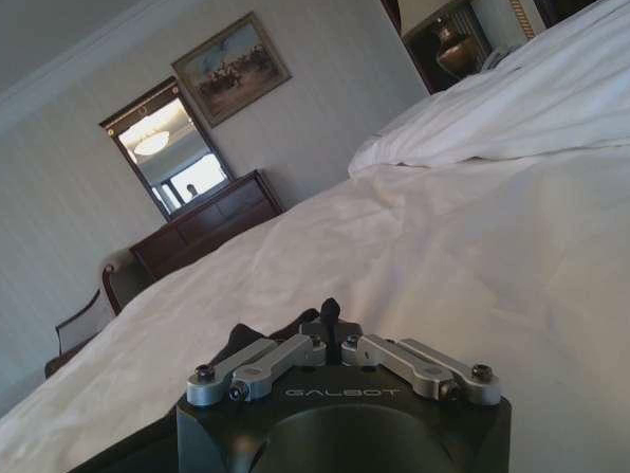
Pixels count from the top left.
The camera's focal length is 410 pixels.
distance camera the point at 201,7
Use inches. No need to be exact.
Roughly 131 inches from the viewpoint.
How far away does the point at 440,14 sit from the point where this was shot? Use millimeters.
2101 millimeters or so.
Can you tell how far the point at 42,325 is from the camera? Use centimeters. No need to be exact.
369 centimeters or so.
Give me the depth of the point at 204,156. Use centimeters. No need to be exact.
Somewhere near 349 centimeters.
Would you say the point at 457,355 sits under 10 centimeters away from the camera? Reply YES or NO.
NO
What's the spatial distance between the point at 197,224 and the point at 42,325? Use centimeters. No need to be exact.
Approximately 189 centimeters.
